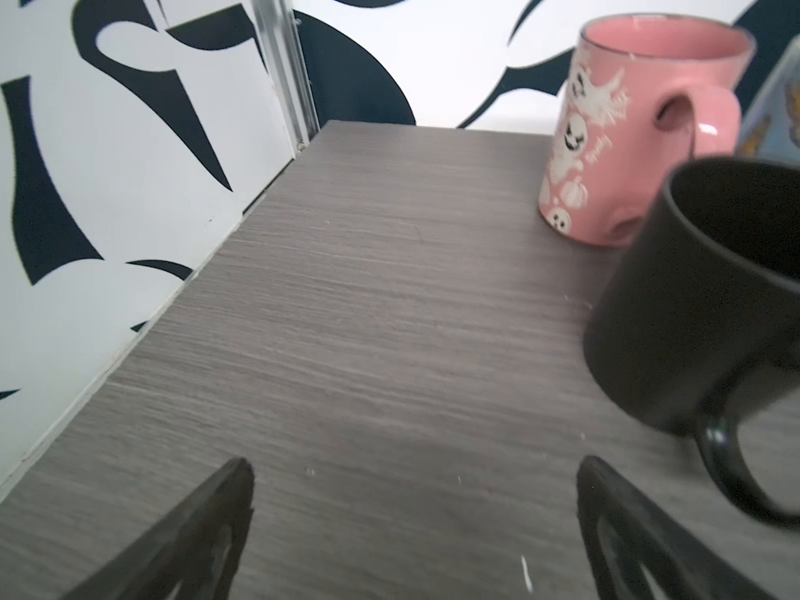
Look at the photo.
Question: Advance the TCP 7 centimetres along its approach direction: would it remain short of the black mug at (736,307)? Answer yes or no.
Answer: no

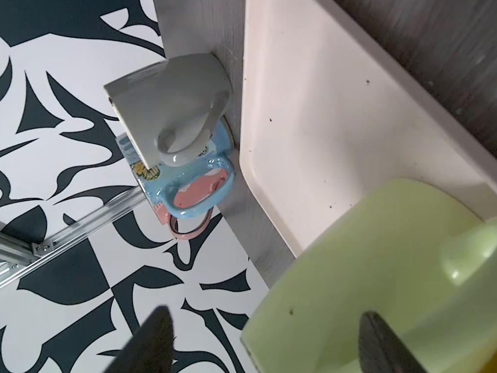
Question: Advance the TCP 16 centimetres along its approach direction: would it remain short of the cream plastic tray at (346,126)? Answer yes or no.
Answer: no

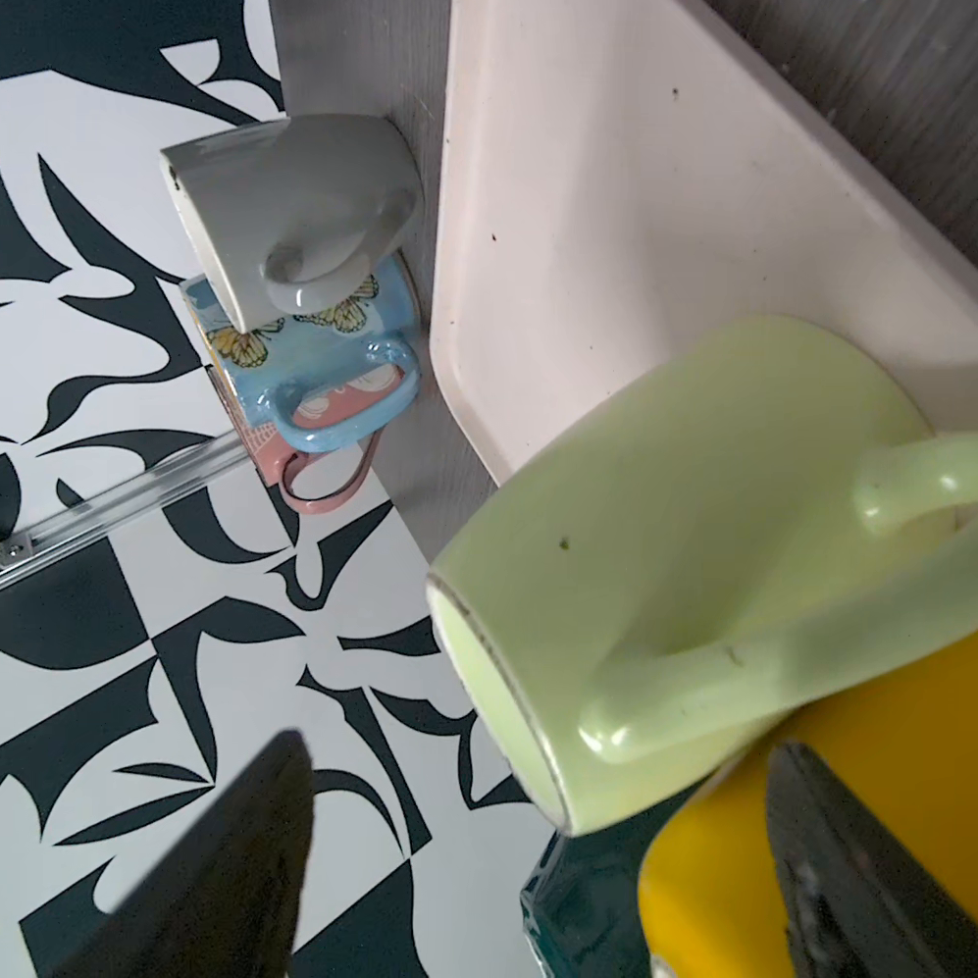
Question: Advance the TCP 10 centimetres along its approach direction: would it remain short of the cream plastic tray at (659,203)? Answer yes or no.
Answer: yes

